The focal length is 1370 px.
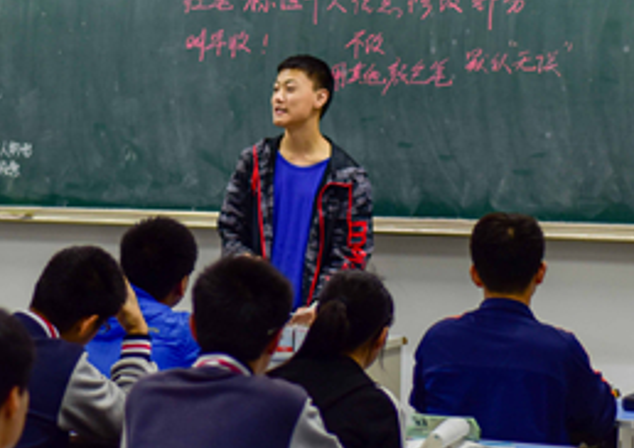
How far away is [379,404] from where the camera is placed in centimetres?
258

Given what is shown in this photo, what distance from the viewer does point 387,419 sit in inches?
101

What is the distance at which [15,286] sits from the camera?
5062 millimetres

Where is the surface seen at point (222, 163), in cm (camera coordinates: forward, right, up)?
(478, -33, 21)

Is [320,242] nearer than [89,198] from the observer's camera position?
Yes

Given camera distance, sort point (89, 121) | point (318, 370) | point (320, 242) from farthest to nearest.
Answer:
point (89, 121) > point (320, 242) > point (318, 370)

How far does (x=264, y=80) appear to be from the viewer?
4719 millimetres

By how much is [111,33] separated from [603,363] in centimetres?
204

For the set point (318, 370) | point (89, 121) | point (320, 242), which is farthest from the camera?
point (89, 121)

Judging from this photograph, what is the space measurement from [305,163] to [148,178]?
0.91 metres

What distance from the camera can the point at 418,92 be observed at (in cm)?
458

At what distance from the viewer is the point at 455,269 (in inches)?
182

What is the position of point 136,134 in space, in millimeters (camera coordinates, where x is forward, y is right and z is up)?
(4855, -642, 319)

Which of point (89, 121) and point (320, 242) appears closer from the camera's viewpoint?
point (320, 242)

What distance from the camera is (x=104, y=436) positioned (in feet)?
8.81

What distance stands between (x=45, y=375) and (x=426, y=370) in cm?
100

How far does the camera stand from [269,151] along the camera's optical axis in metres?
4.20

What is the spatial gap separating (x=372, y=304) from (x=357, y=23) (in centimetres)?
209

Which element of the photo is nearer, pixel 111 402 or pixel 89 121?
pixel 111 402

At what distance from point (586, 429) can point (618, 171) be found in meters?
1.51

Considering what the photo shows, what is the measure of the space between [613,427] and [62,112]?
2.51m

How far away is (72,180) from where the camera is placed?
16.2 feet

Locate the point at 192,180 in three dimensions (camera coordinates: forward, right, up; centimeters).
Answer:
(481, -44, 15)
